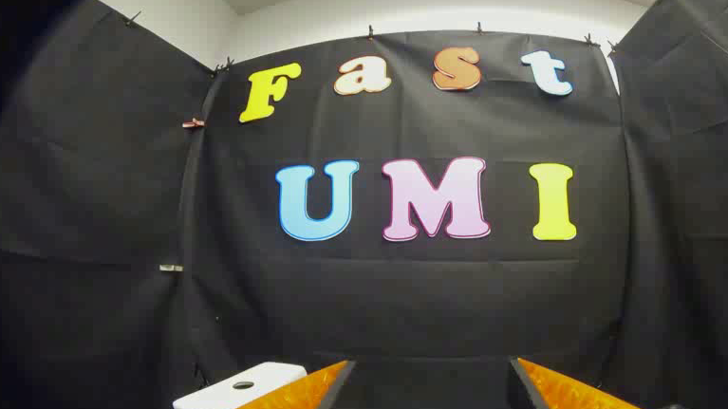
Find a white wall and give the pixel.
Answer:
(427, 3)

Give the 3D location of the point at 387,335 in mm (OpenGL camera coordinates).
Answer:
(60, -476, -911)

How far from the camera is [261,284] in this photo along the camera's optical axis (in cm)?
107.4

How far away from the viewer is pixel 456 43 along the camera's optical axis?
1.223 meters

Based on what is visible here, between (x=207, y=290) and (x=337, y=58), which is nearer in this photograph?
(x=207, y=290)

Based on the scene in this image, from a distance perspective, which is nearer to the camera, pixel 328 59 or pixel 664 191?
pixel 664 191

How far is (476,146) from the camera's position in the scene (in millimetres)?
1043

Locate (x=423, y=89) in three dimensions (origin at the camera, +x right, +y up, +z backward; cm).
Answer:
(21.6, 54.0, -117.3)

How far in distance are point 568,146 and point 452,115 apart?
0.460 metres

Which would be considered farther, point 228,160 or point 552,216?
point 228,160

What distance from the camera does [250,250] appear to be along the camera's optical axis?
44.14 inches

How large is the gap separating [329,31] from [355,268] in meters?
1.461

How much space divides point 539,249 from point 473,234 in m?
0.229

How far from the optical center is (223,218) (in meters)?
1.205

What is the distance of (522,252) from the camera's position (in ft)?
2.893

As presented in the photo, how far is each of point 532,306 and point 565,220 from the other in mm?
352

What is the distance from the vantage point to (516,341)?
31.78 inches

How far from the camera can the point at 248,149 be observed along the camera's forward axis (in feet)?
4.237
